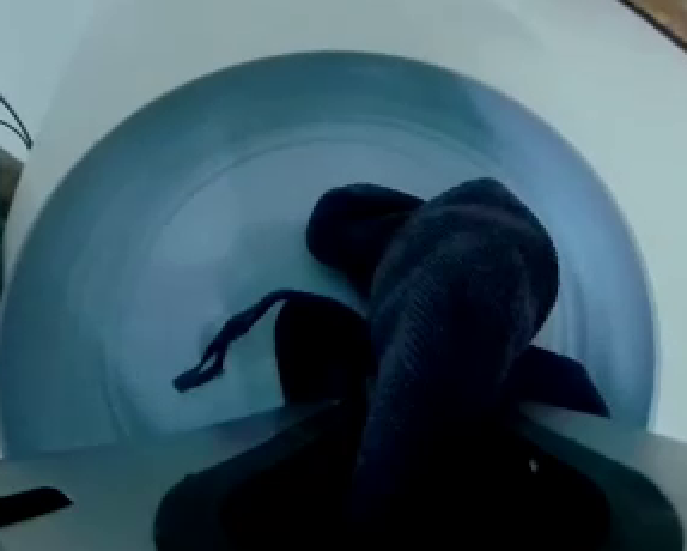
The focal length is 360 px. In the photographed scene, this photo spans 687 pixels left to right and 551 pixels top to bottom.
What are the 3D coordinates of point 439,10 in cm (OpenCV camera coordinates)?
(8.0, -24.2, 27.0)

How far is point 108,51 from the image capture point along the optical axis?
0.276 meters

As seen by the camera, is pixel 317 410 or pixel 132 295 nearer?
pixel 317 410

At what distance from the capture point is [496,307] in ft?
0.291

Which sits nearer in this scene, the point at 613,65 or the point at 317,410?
the point at 317,410

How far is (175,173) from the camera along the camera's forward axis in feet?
0.599

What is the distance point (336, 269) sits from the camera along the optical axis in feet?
0.506

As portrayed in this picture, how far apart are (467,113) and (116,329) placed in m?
0.201

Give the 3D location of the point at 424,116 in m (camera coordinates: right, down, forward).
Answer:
(0.043, -0.088, 0.183)

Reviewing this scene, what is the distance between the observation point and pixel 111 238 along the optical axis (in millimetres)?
167

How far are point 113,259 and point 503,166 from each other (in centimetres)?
19.9

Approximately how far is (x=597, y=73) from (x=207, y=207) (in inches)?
12.13

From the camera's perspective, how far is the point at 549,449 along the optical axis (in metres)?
0.070

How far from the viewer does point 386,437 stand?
88mm

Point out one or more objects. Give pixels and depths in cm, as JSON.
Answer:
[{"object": "dark cloth", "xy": [453, 295], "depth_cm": 8.9}, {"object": "blue plate", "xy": [168, 238], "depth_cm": 17.2}]

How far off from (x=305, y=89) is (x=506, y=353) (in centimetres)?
17.8

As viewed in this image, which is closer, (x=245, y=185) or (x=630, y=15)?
(x=245, y=185)

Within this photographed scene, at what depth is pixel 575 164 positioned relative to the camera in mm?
150
